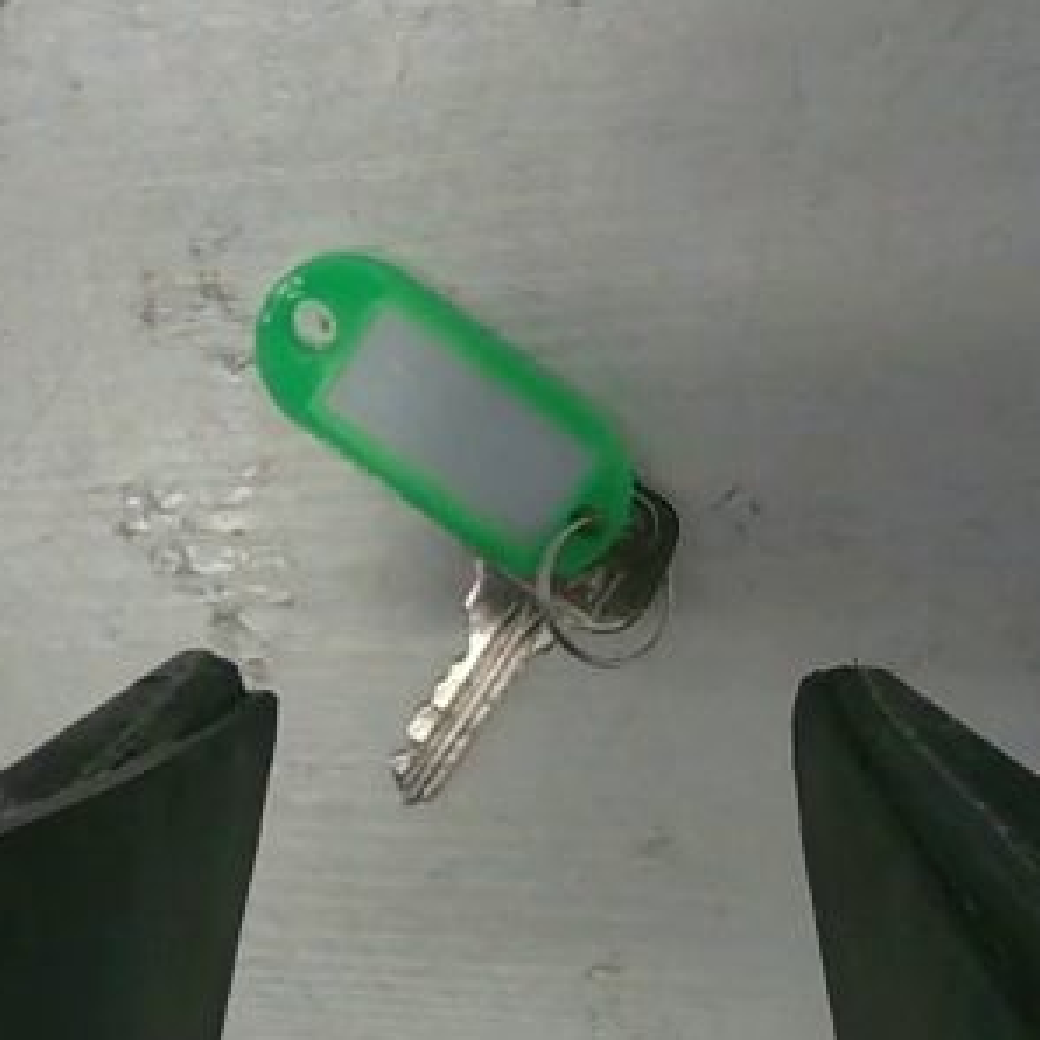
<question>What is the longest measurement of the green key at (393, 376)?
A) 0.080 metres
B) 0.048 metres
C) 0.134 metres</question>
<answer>B</answer>
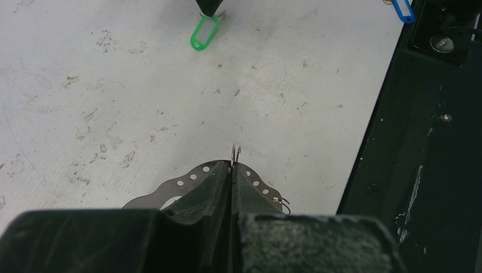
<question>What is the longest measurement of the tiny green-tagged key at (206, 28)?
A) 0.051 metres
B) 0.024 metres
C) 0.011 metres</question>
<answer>A</answer>
